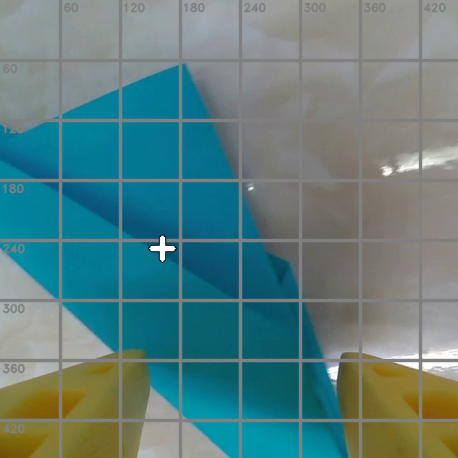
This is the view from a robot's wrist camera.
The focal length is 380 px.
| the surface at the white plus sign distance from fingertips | 1.5 inches |
